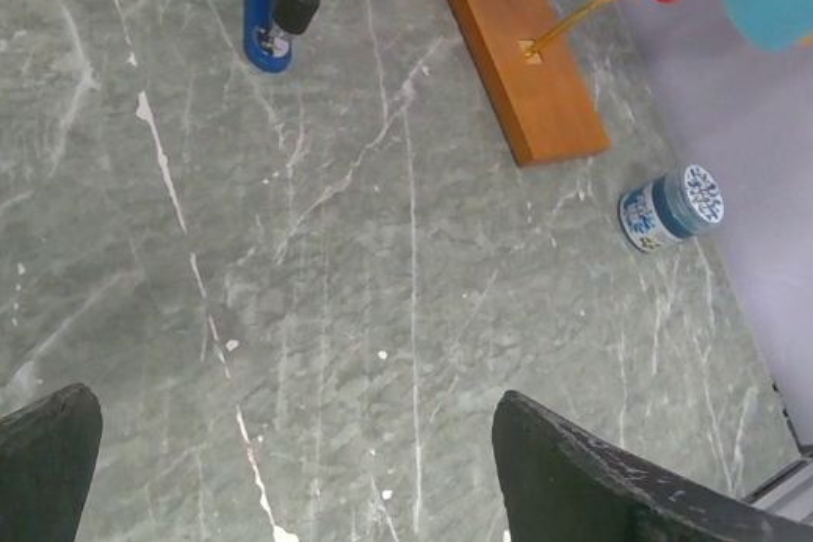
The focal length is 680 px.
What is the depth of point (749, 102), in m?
0.738
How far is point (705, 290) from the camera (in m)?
0.704
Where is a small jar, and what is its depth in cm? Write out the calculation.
Location: (671, 210)
Endpoints: (659, 177), (681, 239)
Size in pixels = √((681 − 659)² + (239 − 177)²) = 66 px
Real size ≈ 6.1 cm
Depth = focal length × real size ÷ size in pixels = 680 × 6.1 ÷ 66 = 62.8 cm
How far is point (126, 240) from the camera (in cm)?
40.7
